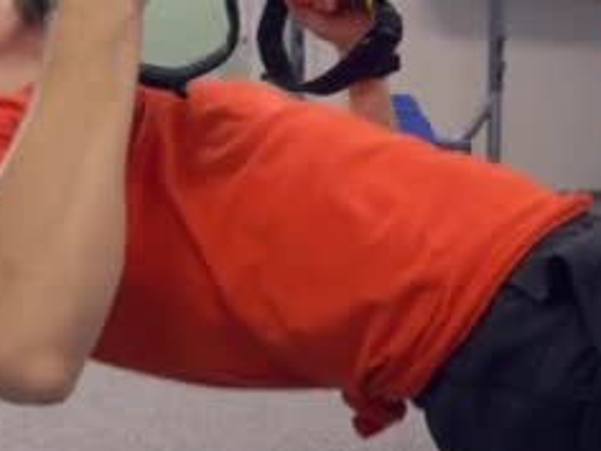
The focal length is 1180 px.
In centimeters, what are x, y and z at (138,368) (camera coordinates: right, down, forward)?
(-14, 12, 105)

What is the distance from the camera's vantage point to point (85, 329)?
800 mm

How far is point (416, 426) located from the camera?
7.02 feet

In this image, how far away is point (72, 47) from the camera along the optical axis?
2.74 feet

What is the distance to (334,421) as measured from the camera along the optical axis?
2180 mm

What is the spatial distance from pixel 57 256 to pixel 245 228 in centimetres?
21

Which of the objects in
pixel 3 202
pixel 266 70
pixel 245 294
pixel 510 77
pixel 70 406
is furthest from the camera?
pixel 510 77

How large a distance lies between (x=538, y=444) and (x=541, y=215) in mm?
186

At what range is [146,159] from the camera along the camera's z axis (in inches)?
41.3

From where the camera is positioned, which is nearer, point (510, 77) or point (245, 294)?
point (245, 294)

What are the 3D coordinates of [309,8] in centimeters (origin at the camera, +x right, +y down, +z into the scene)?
(1, -24, 134)

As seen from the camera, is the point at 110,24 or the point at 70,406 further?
the point at 70,406

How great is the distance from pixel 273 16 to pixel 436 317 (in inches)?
19.7

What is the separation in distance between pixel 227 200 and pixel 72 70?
7.9 inches

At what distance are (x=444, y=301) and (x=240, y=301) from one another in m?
0.17

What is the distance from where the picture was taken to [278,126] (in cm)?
102

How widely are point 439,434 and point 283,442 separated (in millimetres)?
1136

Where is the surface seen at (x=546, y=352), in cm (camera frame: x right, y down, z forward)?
(18, 9, 86)

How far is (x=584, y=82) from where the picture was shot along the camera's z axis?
7980 mm

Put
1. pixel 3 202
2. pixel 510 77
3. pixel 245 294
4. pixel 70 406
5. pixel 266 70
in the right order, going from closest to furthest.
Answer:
pixel 3 202 < pixel 245 294 < pixel 266 70 < pixel 70 406 < pixel 510 77

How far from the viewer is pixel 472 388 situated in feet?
2.89

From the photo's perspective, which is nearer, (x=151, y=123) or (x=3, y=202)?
(x=3, y=202)

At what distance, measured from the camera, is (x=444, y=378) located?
89 cm
